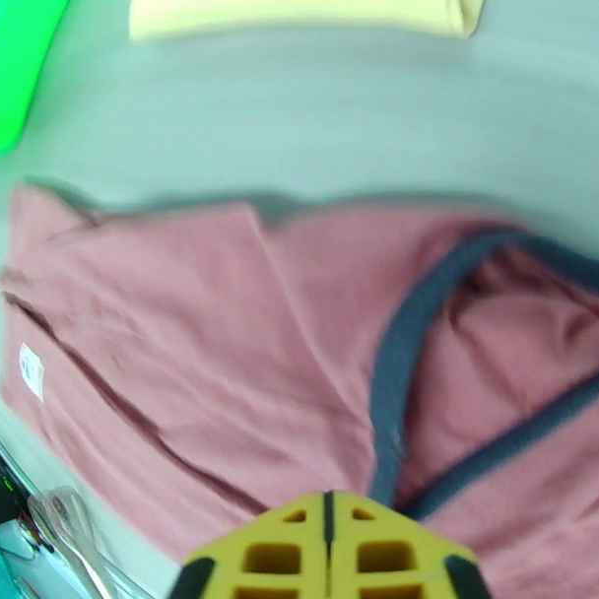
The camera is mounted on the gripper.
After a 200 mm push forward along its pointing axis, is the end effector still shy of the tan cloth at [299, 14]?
no
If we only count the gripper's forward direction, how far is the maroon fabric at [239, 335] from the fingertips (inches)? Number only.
5.0
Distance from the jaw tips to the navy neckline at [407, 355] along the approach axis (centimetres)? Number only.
8.5
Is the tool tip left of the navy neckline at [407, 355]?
yes
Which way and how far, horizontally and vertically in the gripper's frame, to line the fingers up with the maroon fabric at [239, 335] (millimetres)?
left 53, down 29
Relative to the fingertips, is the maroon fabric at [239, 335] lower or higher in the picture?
higher
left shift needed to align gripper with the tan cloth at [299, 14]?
yes
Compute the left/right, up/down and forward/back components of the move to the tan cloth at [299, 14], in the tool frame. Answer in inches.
left 0.9, up 5.5, forward 6.8
